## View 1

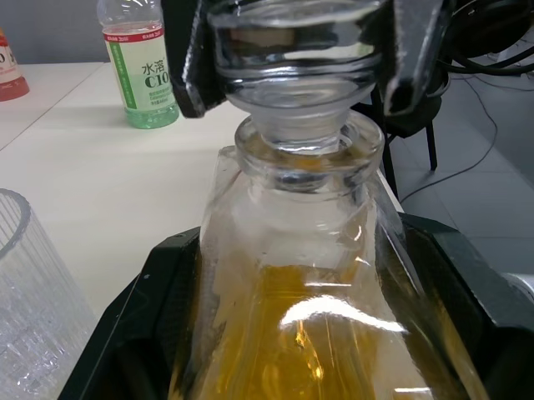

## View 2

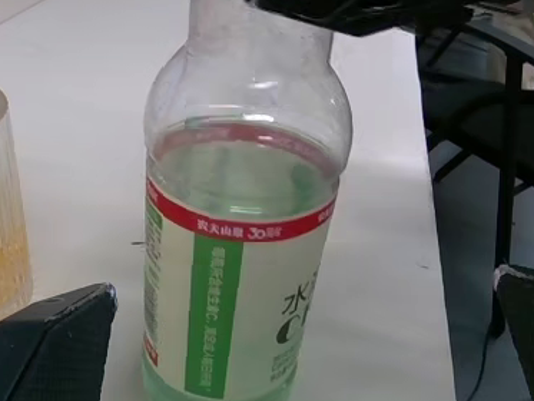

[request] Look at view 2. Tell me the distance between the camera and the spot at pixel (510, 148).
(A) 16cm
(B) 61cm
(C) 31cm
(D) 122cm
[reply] (D)
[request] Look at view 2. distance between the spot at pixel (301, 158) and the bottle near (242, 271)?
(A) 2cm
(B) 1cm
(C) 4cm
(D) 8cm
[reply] (C)
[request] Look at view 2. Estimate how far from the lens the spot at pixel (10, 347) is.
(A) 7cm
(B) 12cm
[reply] (A)
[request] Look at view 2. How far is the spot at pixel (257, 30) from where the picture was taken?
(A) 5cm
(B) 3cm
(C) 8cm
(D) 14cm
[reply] (D)
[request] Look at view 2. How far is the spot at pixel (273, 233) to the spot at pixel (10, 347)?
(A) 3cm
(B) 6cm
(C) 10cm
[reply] (C)
